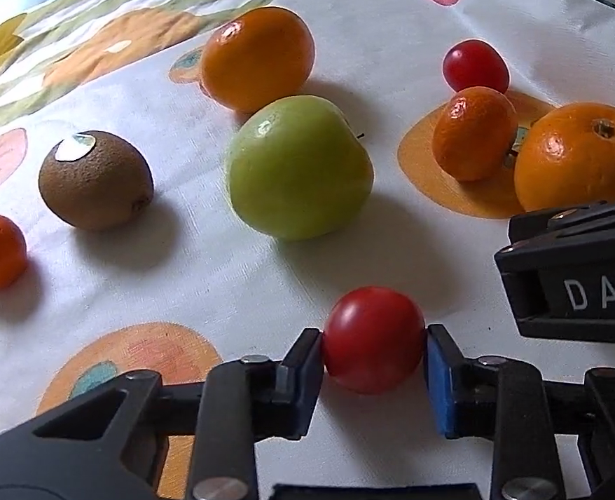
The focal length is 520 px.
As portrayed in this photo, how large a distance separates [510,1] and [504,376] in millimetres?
228

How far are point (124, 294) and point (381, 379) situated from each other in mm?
118

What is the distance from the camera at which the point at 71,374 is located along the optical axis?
190 millimetres

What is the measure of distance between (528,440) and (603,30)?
0.652 feet

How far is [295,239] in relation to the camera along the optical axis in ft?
0.647

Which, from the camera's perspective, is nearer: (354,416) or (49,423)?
(49,423)

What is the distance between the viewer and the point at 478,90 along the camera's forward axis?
0.197 m

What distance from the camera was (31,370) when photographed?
19.4 cm

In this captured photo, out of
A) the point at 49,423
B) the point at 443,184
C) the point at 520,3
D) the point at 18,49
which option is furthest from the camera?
the point at 18,49

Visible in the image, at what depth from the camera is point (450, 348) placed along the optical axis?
0.126 m

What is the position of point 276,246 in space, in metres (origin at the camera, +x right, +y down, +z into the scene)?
(-0.013, -0.001, 0.211)

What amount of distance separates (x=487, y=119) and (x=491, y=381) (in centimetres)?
12.1

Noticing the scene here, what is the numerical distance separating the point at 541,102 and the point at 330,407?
7.21 inches

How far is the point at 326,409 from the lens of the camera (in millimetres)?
162

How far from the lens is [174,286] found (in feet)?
0.683

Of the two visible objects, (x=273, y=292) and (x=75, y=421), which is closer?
(x=75, y=421)

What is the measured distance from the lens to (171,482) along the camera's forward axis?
0.509 ft

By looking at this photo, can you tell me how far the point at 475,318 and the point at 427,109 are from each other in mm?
122

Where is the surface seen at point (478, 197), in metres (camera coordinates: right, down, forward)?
(0.070, -0.021, 0.206)

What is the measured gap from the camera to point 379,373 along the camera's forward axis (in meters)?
0.146

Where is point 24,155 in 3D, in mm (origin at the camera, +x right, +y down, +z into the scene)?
(-189, -59, 306)

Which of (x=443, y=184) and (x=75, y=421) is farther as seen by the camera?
(x=443, y=184)

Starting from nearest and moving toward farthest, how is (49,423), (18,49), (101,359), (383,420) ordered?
(49,423), (383,420), (101,359), (18,49)
